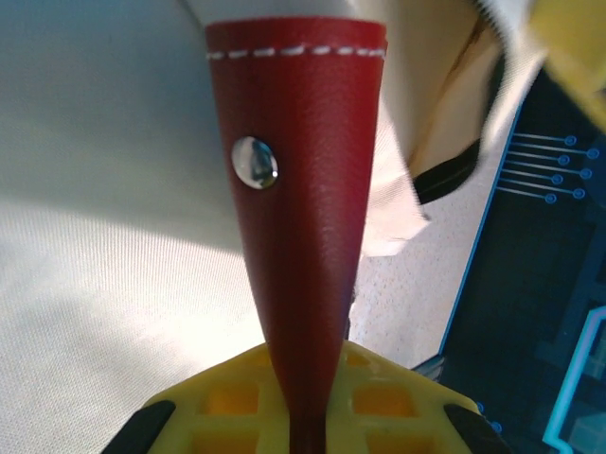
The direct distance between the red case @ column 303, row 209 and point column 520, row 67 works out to 5.2 inches.
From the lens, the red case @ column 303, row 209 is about 2.0 inches away.
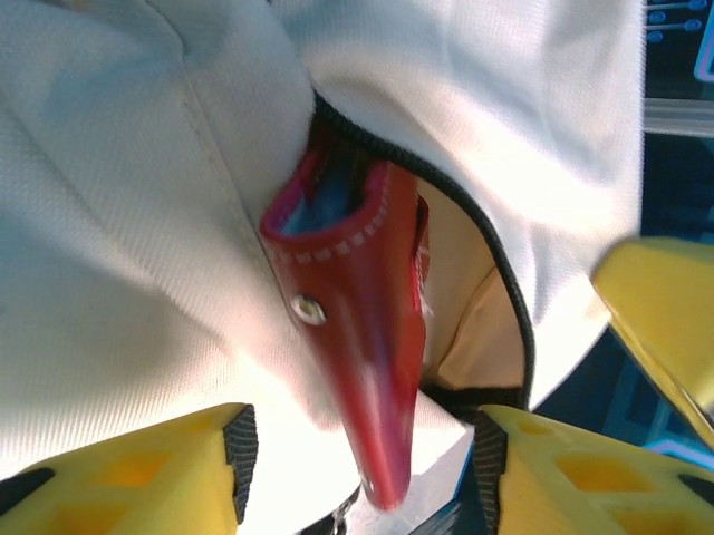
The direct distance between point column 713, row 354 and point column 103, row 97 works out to 5.5 inches.
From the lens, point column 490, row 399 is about 5.8 inches away.
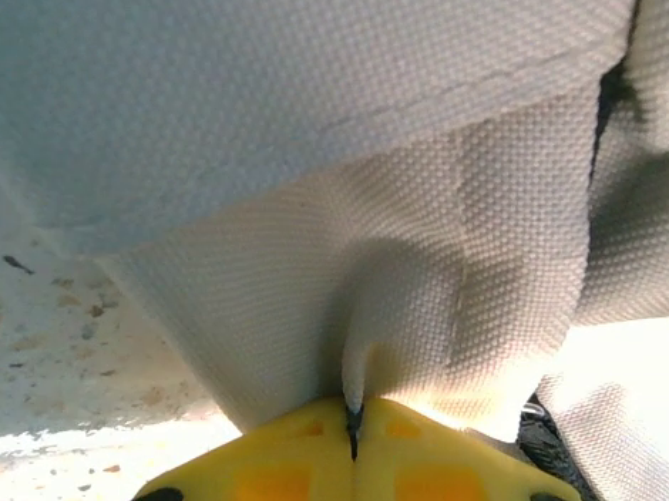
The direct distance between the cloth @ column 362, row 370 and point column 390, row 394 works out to 0.3 inches.
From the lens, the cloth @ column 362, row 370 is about 3.3 inches away.
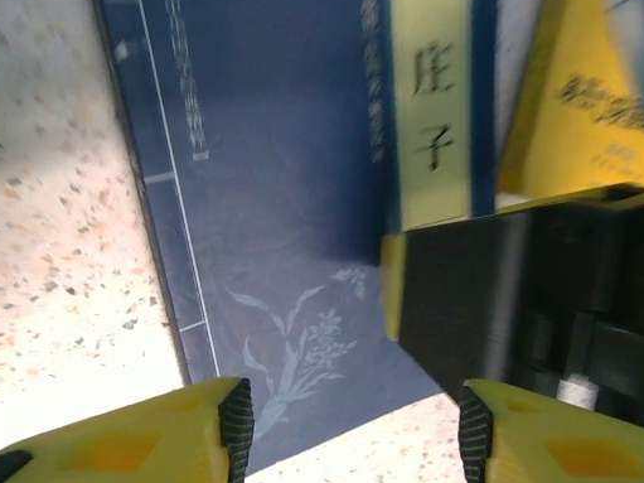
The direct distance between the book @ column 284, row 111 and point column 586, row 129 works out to 6.4 inches.
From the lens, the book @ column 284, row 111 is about 6.6 inches away.
